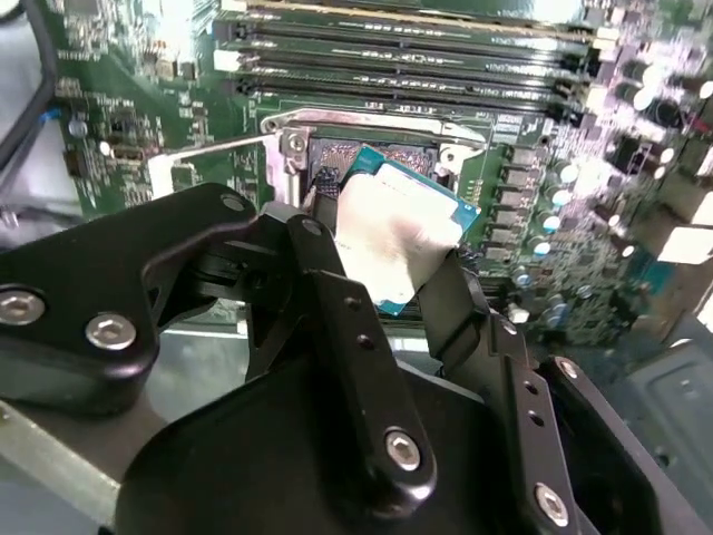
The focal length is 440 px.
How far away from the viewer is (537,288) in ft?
0.82

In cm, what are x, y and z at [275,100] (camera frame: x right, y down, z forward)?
(-3.5, -7.2, 19.3)

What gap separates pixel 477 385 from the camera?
102mm

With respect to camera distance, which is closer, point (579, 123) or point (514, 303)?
point (579, 123)

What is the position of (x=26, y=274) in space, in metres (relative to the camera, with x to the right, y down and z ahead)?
(-0.046, 0.001, 0.062)

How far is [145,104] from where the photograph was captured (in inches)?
7.65

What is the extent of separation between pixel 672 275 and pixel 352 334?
0.22 meters

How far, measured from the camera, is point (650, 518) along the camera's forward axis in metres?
0.08

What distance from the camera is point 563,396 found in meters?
0.11

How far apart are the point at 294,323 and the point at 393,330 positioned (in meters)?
0.18

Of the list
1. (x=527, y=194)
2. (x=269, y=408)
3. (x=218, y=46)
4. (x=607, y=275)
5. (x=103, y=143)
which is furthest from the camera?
(x=607, y=275)

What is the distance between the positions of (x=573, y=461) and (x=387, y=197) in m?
0.09

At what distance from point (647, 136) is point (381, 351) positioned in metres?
0.20

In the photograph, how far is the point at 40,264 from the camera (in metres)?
0.06

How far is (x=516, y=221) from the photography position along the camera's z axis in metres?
0.23

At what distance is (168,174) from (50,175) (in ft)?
0.36

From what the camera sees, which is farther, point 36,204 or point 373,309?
point 36,204

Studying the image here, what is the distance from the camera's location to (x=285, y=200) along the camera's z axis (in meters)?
0.21

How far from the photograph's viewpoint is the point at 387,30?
0.579 ft

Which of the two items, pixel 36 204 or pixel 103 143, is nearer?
pixel 103 143

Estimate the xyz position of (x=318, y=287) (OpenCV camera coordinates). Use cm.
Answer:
(-0.7, 0.4, 8.6)

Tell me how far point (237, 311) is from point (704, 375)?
0.760 ft

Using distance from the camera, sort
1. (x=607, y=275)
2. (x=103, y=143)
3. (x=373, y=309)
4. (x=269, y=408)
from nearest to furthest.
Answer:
1. (x=269, y=408)
2. (x=373, y=309)
3. (x=103, y=143)
4. (x=607, y=275)
